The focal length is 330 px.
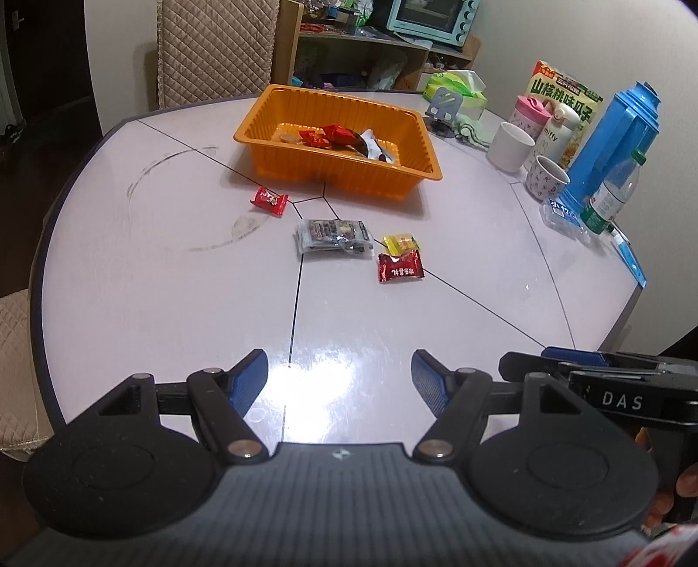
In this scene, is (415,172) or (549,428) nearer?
(549,428)

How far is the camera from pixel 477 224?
472 mm

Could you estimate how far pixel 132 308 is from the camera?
0.286 m

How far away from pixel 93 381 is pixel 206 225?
225 millimetres

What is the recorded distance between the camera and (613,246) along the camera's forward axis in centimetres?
56.6

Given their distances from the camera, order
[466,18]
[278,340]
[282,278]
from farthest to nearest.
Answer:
[466,18] > [282,278] > [278,340]

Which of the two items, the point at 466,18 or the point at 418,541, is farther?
the point at 466,18

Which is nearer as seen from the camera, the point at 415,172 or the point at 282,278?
the point at 282,278

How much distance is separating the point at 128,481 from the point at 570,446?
90 millimetres

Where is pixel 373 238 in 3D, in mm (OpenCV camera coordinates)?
(40, -47, 408)

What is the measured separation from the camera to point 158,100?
0.915 metres

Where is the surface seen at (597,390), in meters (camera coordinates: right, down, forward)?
(0.124, 0.056, 0.114)

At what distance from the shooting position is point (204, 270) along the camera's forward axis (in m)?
0.330

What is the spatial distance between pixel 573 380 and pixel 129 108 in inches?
63.95

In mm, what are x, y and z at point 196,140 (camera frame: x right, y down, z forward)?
(-239, -223, 467)

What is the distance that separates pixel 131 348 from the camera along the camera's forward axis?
10.32 inches

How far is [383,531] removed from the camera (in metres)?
0.039

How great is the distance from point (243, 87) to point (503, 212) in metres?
1.045

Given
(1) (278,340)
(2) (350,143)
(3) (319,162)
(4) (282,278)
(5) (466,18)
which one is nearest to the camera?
(1) (278,340)

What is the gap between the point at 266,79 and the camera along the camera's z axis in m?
1.064

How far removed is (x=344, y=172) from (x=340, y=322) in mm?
210

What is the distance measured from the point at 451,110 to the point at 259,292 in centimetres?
55.2

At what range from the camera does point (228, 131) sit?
1.622 ft
